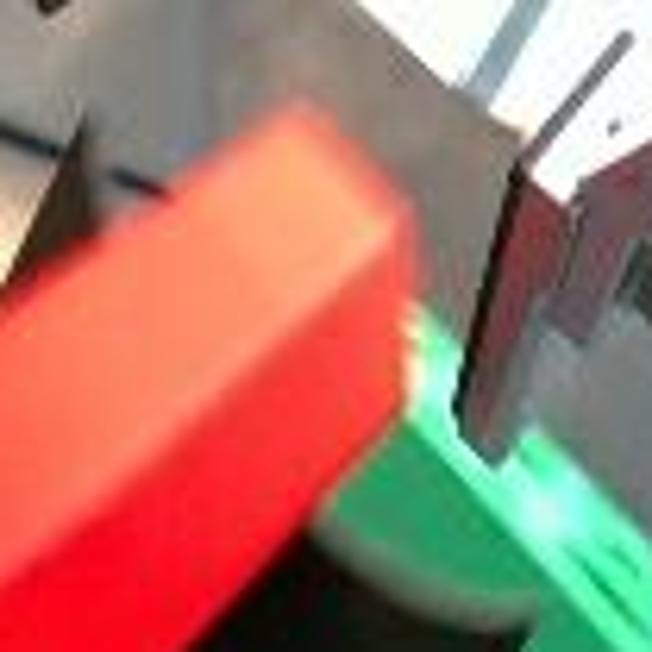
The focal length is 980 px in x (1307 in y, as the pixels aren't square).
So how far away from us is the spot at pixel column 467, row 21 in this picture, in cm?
About 268.0 centimetres

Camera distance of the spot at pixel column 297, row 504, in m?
About 0.157 metres

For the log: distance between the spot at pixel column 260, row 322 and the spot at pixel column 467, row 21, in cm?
About 263.4 centimetres

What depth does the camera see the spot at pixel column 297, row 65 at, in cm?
About 66.6 centimetres

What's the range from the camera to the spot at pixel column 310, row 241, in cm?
About 15.9 centimetres

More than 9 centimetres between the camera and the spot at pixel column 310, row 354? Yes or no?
Yes

